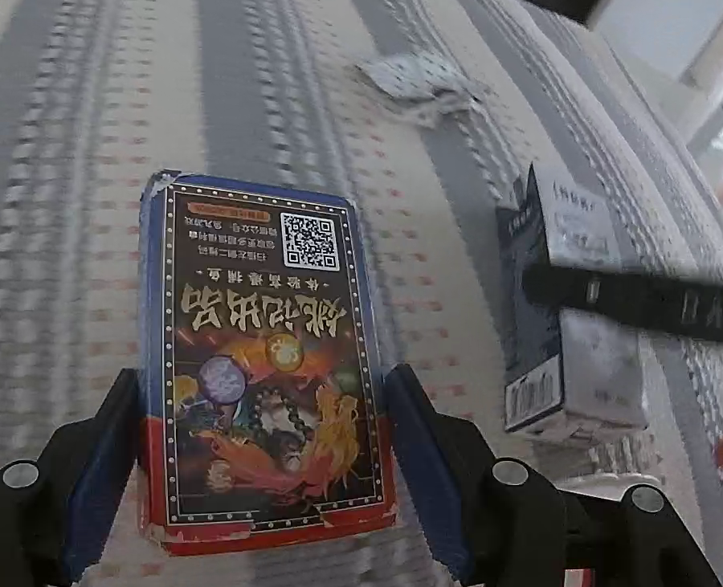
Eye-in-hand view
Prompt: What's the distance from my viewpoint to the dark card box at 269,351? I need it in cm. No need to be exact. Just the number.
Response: 10

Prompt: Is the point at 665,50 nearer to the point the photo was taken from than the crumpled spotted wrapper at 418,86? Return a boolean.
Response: False

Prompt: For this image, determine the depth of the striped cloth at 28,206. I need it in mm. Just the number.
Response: 152

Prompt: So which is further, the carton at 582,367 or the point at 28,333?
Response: carton at 582,367

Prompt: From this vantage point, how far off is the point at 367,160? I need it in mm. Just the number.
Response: 229

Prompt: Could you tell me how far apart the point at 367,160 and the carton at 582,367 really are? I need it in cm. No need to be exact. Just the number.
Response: 13

